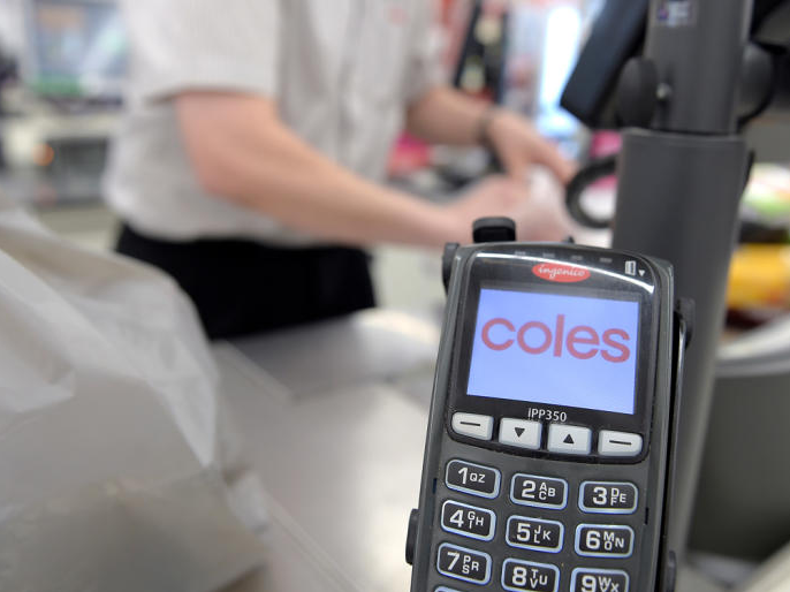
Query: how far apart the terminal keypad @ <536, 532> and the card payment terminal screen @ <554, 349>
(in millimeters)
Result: 62 millimetres.
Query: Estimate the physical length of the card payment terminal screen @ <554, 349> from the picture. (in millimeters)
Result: 57 millimetres.
